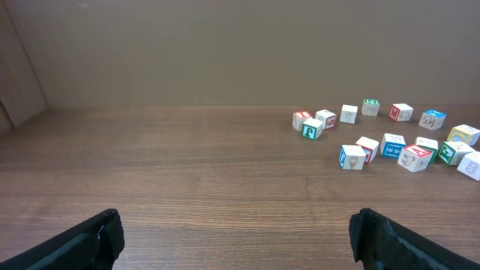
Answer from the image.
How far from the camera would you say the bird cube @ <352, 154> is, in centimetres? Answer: Roughly 38 centimetres.
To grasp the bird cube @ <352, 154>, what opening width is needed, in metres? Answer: Roughly 0.04 metres.
